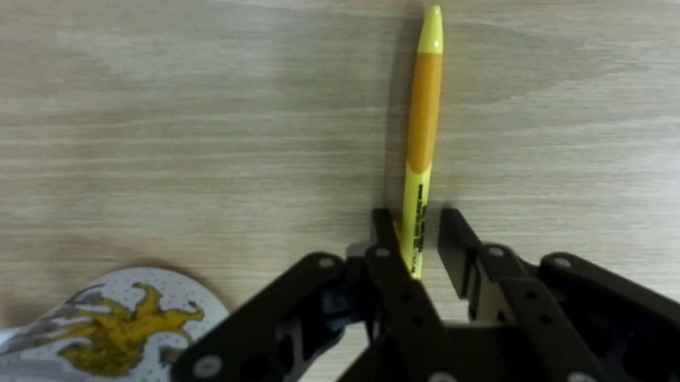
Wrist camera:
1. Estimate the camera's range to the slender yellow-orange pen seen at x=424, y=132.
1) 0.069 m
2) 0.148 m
2
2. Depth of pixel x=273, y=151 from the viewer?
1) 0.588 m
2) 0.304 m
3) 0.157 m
3
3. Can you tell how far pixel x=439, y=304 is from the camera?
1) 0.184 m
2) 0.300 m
1
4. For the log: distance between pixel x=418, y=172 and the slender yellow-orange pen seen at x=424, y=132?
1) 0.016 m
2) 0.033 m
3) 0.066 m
1
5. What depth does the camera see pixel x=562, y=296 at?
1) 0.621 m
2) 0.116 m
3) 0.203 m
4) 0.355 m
2
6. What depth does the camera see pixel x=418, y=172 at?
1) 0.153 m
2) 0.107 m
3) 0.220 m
1
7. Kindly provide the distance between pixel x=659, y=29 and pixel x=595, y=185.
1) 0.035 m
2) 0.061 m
2
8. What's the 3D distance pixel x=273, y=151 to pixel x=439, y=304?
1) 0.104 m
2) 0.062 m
1
